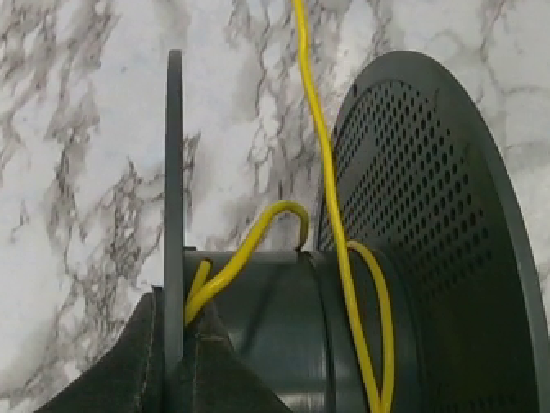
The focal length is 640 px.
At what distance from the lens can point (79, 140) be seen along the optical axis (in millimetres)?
496

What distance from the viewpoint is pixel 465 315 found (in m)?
0.140

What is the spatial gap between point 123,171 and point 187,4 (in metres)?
0.144

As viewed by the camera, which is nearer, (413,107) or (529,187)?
(413,107)

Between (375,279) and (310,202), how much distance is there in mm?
307

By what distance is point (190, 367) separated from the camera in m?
0.099

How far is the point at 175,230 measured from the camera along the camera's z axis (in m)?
0.117

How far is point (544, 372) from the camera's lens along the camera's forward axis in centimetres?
11.7

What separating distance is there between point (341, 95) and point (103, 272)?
0.224 metres

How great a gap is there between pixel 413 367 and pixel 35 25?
1.530 ft

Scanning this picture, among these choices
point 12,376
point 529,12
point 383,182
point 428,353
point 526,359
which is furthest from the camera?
point 529,12

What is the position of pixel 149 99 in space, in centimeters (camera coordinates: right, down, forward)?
(-9.9, -8.4, 50.0)

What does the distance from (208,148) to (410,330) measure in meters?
0.347

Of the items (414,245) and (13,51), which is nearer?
(414,245)

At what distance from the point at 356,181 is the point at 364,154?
10 mm

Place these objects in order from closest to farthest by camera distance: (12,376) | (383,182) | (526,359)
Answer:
1. (526,359)
2. (383,182)
3. (12,376)

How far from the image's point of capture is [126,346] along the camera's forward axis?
109 millimetres

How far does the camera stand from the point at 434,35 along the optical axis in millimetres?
501

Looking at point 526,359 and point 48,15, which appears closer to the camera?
point 526,359

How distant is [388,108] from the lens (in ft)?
0.604

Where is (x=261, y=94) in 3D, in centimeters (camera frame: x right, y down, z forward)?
(-1.2, -8.6, 49.8)

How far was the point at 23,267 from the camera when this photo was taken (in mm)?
478

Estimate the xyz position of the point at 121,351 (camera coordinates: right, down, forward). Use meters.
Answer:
(-0.026, 0.025, 0.106)
